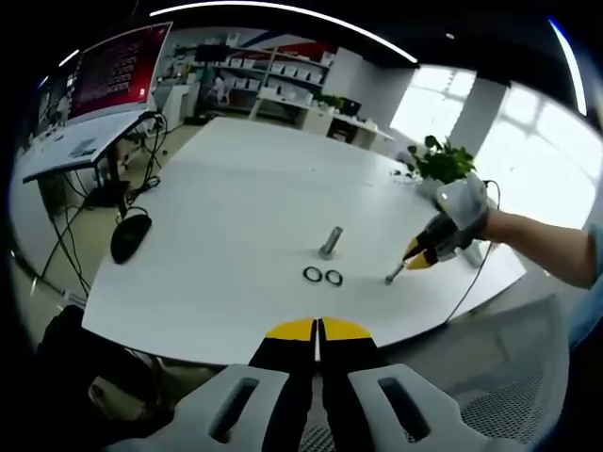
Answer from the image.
- Which of the surface at (204,233) and the surface at (210,348) is at the greater distance from the camera?
- That's the surface at (204,233).
- The surface at (199,106) vs the surface at (197,184): how much deeper into the scene is the first in metres?
- Around 2.523 m, I think.
- How much distance lies between the surface at (433,197) and the surface at (199,106), point to point in metres?
- Around 4.253 m.
- Is the surface at (433,197) nearer the camera than the surface at (390,81), or is it the reverse?
- The closer one is the surface at (433,197).
